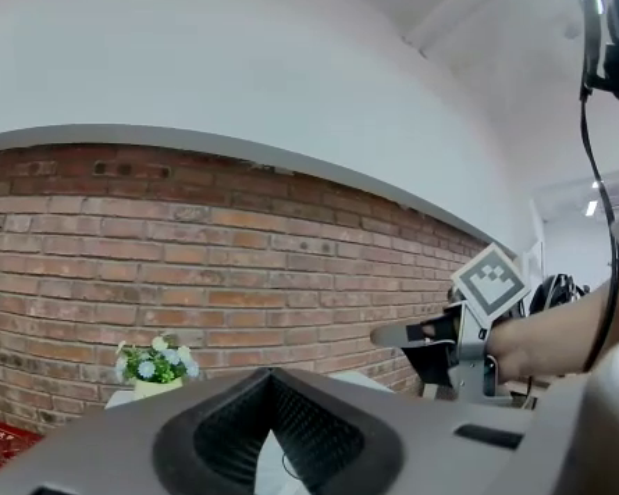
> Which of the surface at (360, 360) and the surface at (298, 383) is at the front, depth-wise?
surface at (298, 383)
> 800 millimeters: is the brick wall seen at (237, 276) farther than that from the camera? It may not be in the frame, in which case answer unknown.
nope
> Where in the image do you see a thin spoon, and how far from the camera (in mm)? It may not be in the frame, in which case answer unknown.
unknown
